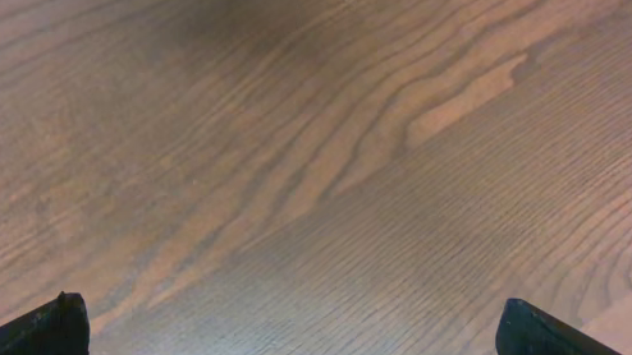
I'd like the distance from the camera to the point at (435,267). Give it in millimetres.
roughly 311 millimetres
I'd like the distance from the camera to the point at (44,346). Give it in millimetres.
roughly 77 millimetres
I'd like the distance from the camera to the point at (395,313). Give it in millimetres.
roughly 304 millimetres
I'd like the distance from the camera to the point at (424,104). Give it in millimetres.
roughly 323 millimetres
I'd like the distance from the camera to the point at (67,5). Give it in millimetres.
roughly 297 millimetres
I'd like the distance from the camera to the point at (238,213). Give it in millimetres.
roughly 298 millimetres
